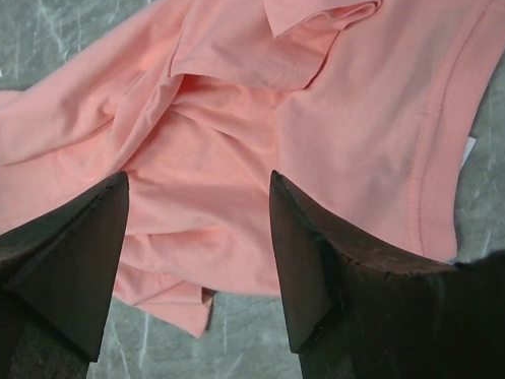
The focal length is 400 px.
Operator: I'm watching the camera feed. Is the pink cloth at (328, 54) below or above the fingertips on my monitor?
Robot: Above.
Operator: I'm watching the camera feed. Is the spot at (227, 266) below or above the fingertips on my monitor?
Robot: Below.
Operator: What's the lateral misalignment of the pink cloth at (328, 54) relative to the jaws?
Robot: Right: 8.3 cm.
